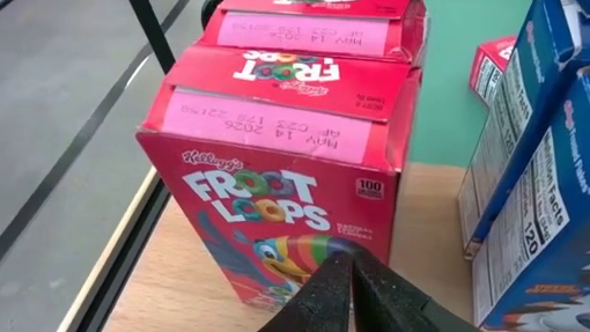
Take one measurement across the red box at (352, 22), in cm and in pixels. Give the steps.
Actual size ≈ 6.8 cm
Opposite edges: (217, 10), (427, 29)
Apparent size = √((427 - 217)² + (29 - 10)²) = 211 px
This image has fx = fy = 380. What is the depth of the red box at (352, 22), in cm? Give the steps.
Depth = focal length · actual size / apparent size = 380 · 6.8 / 211 = 12.2 cm
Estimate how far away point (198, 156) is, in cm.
10.0
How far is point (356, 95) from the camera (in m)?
0.095
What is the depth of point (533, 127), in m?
0.124
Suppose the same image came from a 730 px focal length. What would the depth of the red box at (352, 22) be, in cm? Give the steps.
Depth = focal length · actual size / apparent size = 730 · 6.8 / 211 = 23.5 cm
